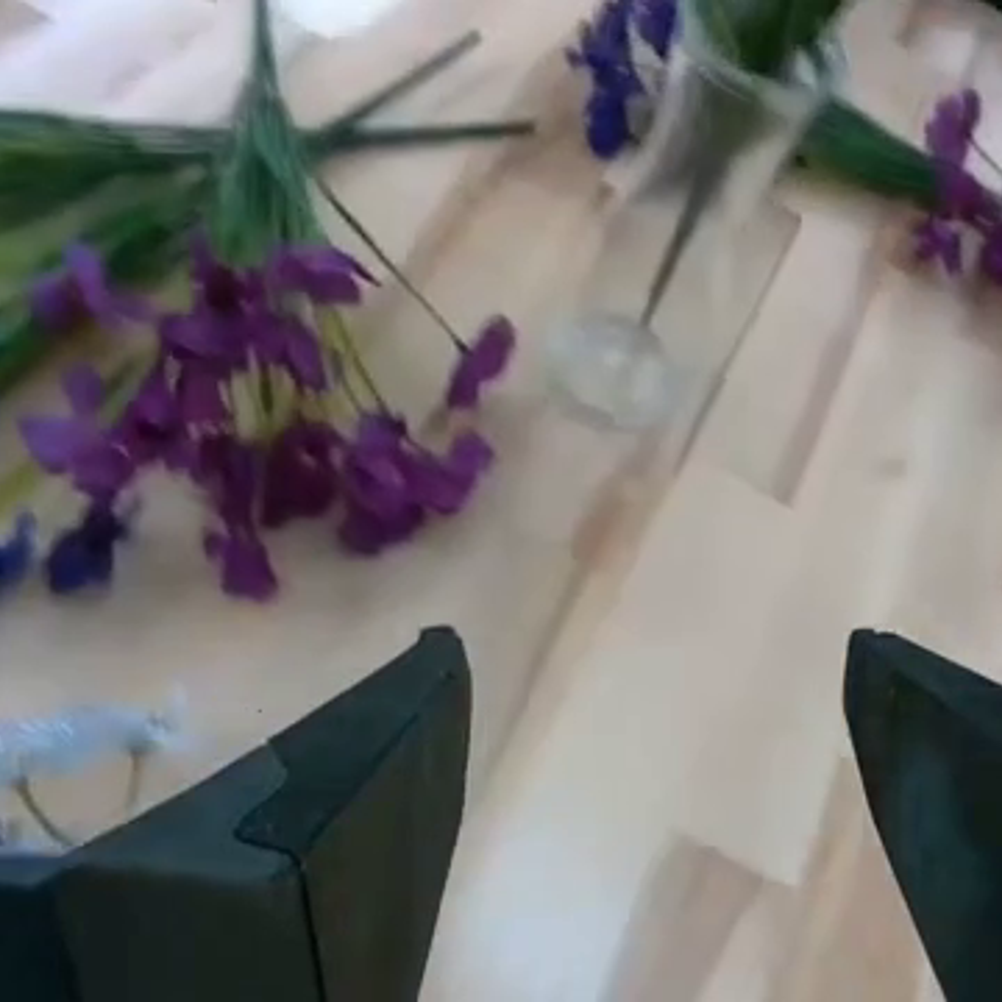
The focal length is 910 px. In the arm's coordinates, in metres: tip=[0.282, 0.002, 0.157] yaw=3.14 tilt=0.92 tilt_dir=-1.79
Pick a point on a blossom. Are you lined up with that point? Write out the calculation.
Blossom: at (482, 357)
Spot straight below the gripper: (457, 881)
Offset right in the picture ≈ -0.006 m, after correcting for the viewing angle (in raw pixels, the point is right of the landing spot)
Offset up in the picture ≈ 0.164 m
Picture right, in the arm's axes = (cos(yaw), sin(yaw)) = (cos(3.14), sin(3.14)) = (-1.000, 0.002)
Picture up, in the arm's axes = (-sin(yaw), cos(yaw)) = (-0.002, -1.000)
Move = offset right * picture right + offset up * picture up = -0.006 * (-1.000, 0.002) + 0.164 * (-0.002, -1.000) = (0.006, -0.164) m
New position = tip + move = (0.282, 0.002) + (0.006, -0.164) = (0.288, -0.162) m
Distance to move = sqrt(0.006^2 + (-0.164)^2) = 0.164 m
Lined up (within 0.02 m)? 0.164 >= 0.02, so no
